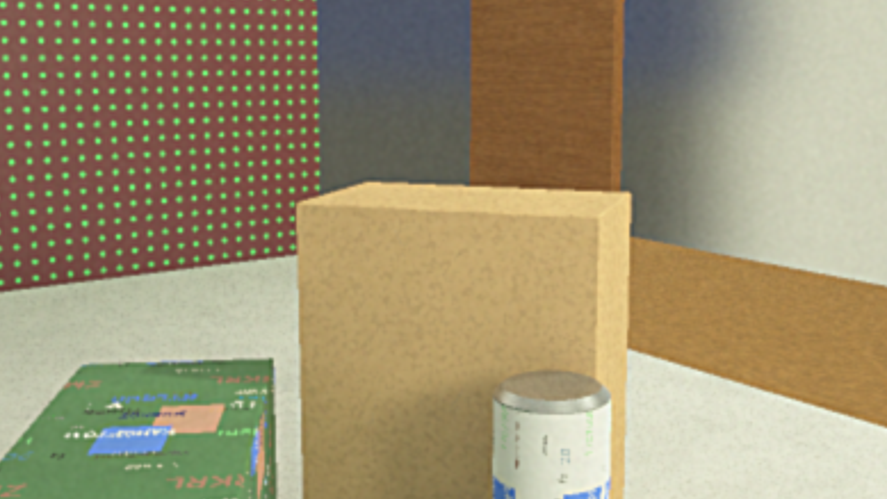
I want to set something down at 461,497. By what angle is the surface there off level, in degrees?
about 90°
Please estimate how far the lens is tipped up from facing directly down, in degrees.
about 79°
